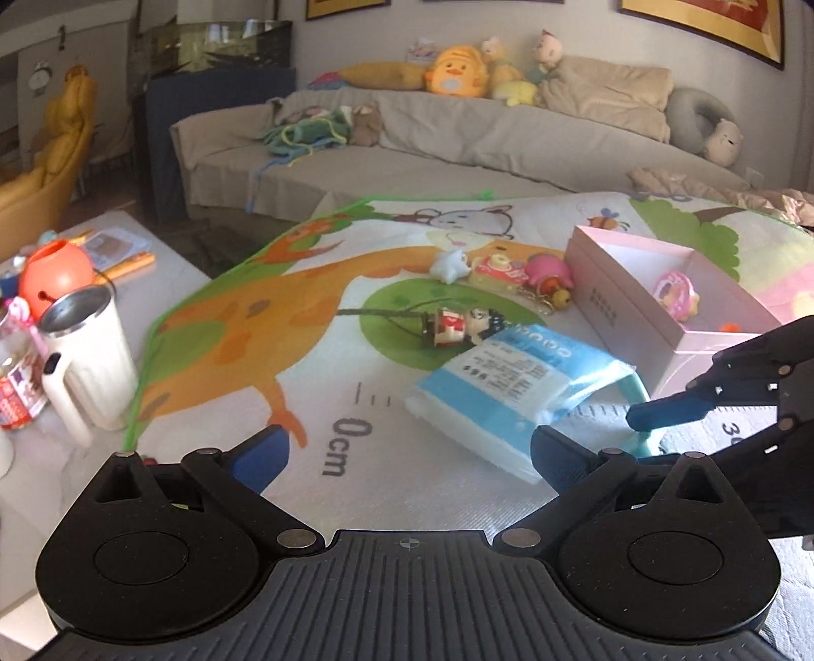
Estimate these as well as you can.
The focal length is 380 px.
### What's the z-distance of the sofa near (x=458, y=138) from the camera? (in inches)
53.7

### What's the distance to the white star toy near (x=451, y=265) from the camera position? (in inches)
14.5

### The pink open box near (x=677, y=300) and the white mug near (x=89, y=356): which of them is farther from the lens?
pink open box

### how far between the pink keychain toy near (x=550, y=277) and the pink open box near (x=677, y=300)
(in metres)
0.153

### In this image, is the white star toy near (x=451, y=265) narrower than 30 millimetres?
No.

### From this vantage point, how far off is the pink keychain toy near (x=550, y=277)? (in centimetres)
35.2

